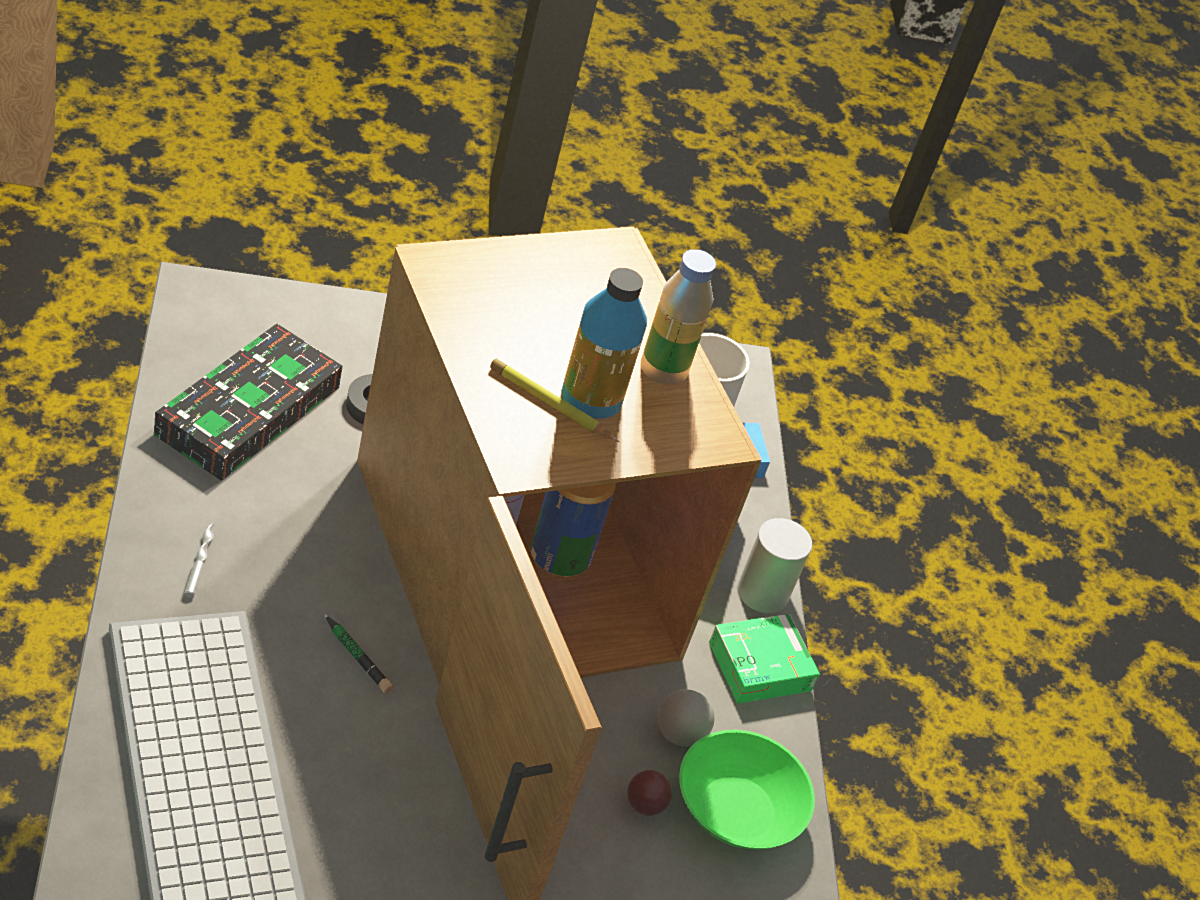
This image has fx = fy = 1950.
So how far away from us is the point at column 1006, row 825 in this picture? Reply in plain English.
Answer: The distance from the camera to the point at column 1006, row 825 is 9.7 feet.
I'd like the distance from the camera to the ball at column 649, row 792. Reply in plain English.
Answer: The image puts the ball at column 649, row 792 at a depth of 6.0 feet.
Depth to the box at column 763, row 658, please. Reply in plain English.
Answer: The z-distance from the camera to the box at column 763, row 658 is 6.5 feet.
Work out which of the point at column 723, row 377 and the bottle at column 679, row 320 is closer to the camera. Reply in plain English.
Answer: Comparing the point at column 723, row 377 with the bottle at column 679, row 320, the nearer to the camera is the bottle at column 679, row 320.
